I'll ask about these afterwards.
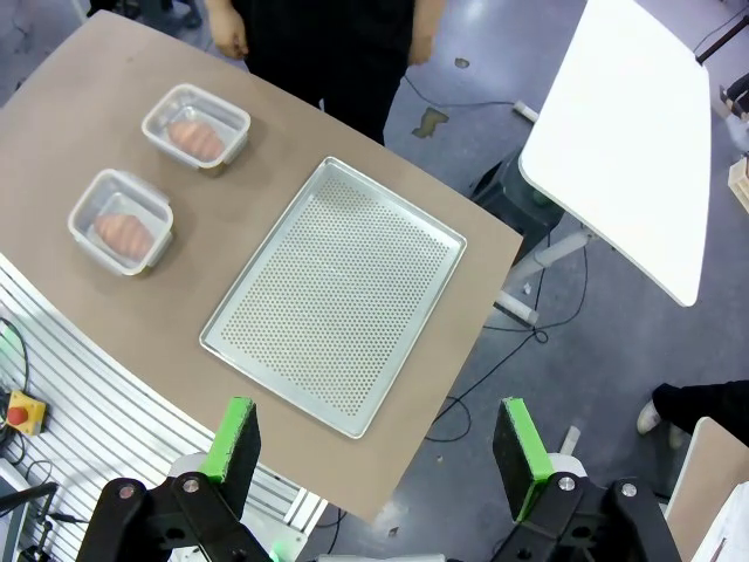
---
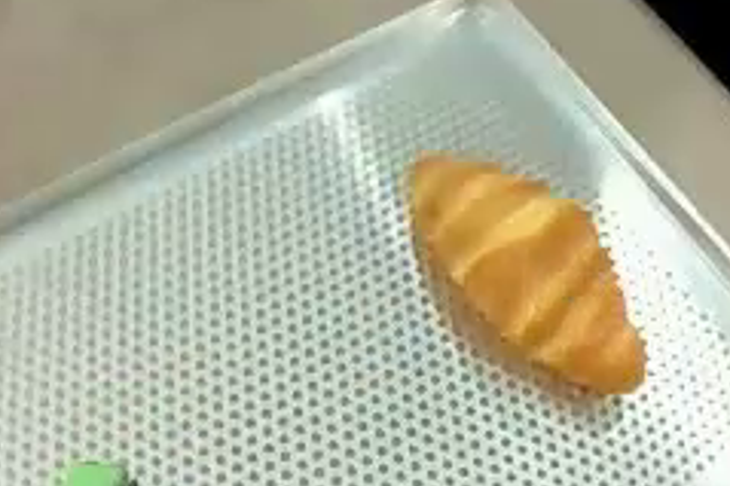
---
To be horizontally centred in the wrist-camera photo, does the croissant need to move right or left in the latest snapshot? Left
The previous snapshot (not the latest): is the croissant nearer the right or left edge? Left
